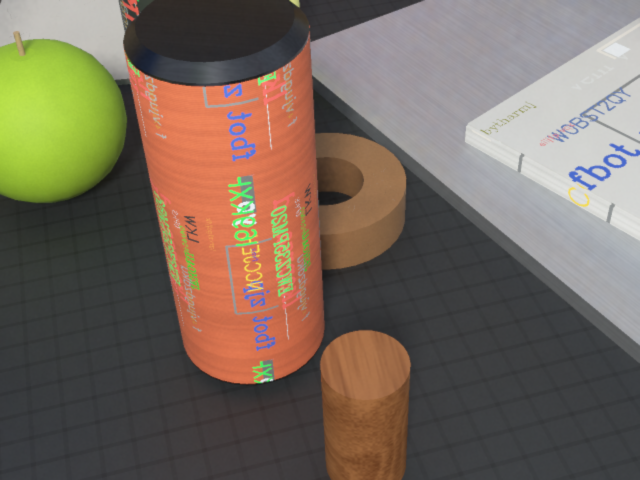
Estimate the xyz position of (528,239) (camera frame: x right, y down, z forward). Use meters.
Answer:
(0.084, 0.000, 0.379)

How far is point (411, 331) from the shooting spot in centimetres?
35.5

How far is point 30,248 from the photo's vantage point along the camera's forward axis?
15.66 inches

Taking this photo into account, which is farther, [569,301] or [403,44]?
[403,44]

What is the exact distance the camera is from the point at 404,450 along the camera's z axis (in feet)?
0.984

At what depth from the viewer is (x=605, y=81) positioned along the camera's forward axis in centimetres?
44.3

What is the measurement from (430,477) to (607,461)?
59mm

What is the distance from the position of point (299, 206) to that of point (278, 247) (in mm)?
15

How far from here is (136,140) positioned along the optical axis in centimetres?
45.2

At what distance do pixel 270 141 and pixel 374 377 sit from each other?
2.95 inches

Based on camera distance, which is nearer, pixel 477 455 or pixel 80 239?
pixel 477 455

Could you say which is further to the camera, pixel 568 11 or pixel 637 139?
pixel 568 11

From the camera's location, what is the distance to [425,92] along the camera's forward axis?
0.458 m

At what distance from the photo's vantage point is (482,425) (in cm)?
32.3

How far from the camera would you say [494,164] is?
0.415 m

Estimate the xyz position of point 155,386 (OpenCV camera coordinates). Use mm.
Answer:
(-59, 53, 341)

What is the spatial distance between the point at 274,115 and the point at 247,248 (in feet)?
0.155
